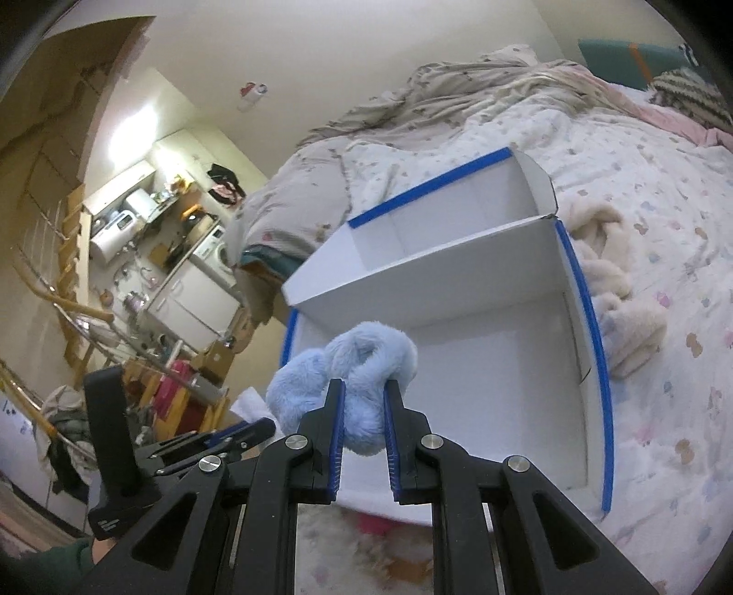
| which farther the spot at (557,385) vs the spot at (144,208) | the spot at (144,208) |
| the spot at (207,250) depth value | 2.64 metres |
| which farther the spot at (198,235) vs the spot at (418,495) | the spot at (198,235) |
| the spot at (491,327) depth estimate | 0.31 metres |
